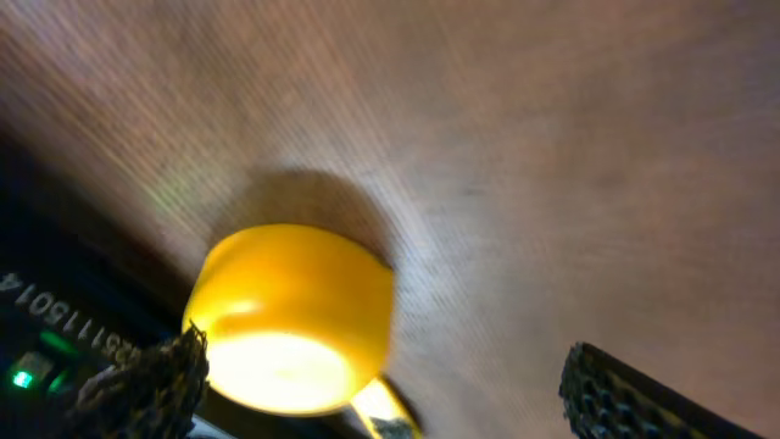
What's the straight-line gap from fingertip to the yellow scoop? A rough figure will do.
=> Approx. 3 cm
